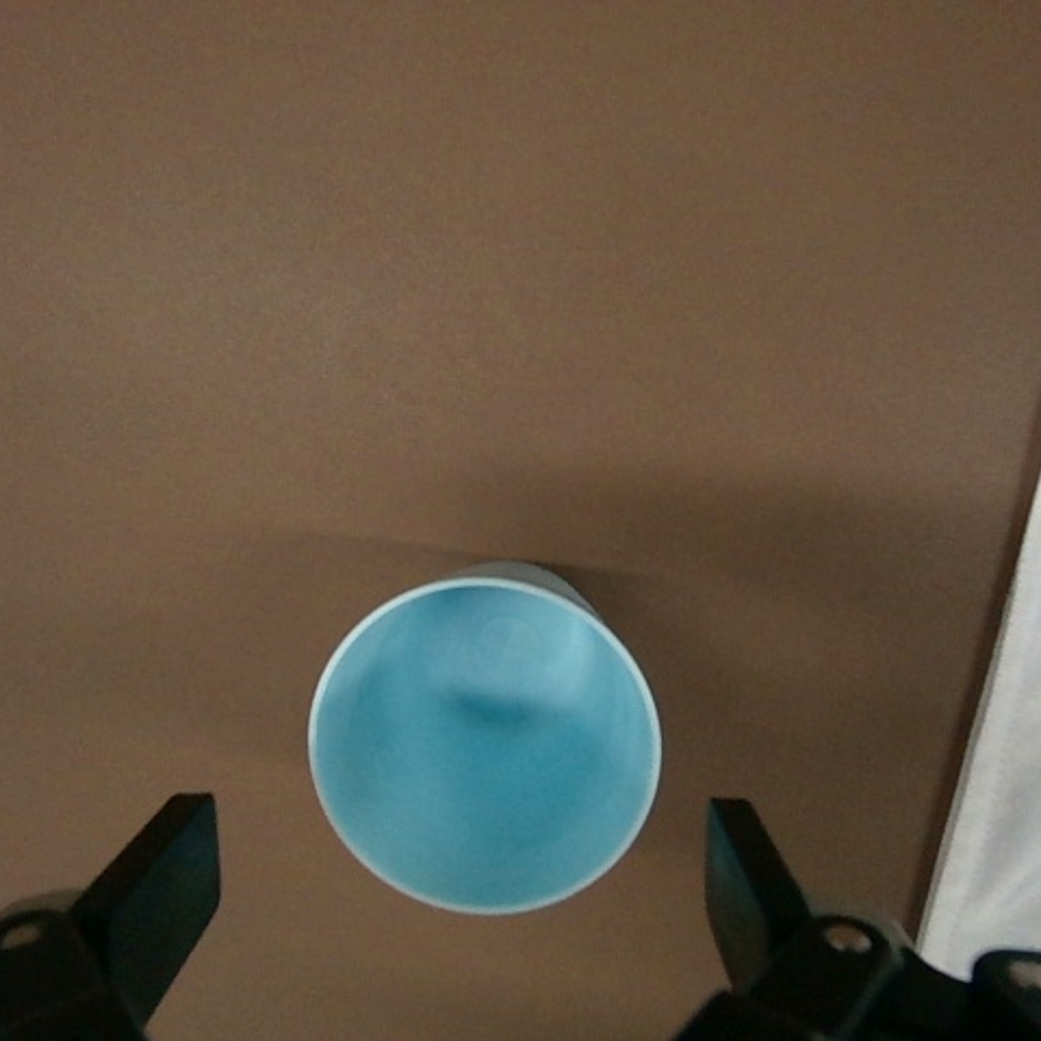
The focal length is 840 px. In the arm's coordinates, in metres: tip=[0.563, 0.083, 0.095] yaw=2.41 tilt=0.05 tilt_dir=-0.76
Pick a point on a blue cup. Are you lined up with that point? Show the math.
Blue cup: at (486, 736)
Where the gripper would land: (498, 704)
Offset right in the picture ≈ -0.003 m
Offset up in the picture ≈ -0.008 m
Picture right, in the arm's axes = (cos(yaw), sin(yaw)) = (cos(2.41), sin(2.41)) = (-0.744, 0.668)
Picture up, in the arm's axes = (-sin(yaw), cos(yaw)) = (-0.668, -0.744)
Move = offset right * picture right + offset up * picture up = -0.003 * (-0.744, 0.668) + (-0.008) * (-0.668, -0.744) = (0.008, 0.004) m
New position = tip + move = (0.563, 0.083) + (0.008, 0.004) = (0.571, 0.087) m
Length of the move = sqrt(0.008^2 + 0.004^2) = 0.009 m
Lined up (within 0.02 m)? 0.009 < 0.02, so yes
